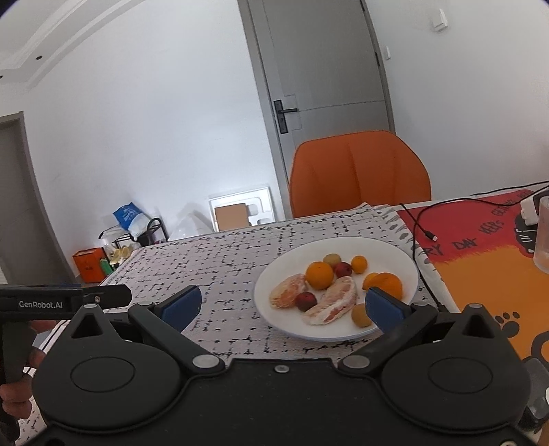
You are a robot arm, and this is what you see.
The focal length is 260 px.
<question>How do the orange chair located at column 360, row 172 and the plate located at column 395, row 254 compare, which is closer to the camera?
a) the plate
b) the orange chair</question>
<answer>a</answer>
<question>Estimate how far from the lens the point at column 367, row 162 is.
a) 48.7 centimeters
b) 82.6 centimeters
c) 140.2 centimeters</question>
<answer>b</answer>
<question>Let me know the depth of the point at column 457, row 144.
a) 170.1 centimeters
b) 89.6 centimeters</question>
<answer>b</answer>
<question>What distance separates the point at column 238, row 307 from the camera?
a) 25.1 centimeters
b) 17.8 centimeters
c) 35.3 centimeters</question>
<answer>c</answer>
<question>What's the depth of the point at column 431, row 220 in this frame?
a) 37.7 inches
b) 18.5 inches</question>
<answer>b</answer>
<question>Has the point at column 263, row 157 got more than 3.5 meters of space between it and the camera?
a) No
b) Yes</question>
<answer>a</answer>
